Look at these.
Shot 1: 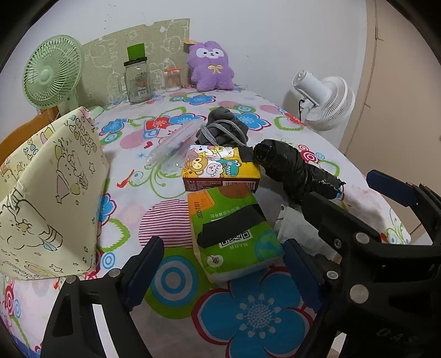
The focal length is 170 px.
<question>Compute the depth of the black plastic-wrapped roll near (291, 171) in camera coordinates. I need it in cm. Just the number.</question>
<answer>13.5</answer>
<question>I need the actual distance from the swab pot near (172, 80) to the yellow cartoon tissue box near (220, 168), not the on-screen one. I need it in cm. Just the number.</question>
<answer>46.8</answer>
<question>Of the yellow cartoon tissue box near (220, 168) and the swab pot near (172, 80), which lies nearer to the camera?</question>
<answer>yellow cartoon tissue box</answer>
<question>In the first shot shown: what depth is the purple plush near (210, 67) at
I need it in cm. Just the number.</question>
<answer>40.7</answer>
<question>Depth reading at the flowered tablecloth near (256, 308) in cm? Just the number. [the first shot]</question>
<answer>9.5</answer>
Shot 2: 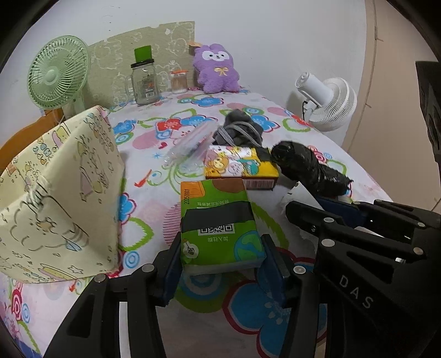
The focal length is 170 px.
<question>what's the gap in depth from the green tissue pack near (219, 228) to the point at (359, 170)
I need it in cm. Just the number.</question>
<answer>9.8</answer>
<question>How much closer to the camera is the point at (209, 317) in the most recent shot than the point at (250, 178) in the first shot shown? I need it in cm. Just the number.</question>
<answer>5.7</answer>
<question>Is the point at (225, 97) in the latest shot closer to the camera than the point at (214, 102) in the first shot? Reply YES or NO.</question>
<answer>NO</answer>
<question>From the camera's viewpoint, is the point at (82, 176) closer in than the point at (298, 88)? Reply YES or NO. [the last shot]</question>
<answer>YES</answer>
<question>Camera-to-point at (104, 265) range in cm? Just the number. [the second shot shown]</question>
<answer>9.4</answer>
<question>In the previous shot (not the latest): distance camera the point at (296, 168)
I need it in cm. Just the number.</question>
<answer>13.4</answer>
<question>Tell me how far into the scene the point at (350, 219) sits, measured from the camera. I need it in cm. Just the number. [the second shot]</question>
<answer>10.2</answer>
